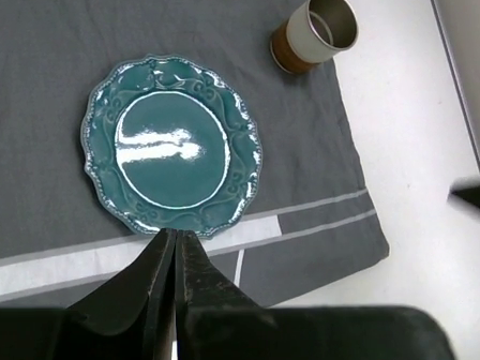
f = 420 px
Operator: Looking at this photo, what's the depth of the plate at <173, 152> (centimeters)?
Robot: around 45.6 cm
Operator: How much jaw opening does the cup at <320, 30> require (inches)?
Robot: around 2.8 in
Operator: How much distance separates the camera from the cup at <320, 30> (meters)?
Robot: around 0.523 m
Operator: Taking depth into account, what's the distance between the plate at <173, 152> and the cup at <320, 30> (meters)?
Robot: around 0.252 m
